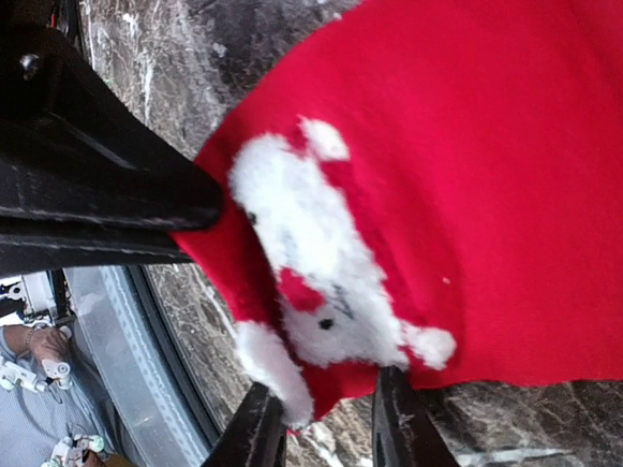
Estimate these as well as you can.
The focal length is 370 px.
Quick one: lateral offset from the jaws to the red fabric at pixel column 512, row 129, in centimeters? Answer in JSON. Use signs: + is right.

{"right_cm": 2.8}

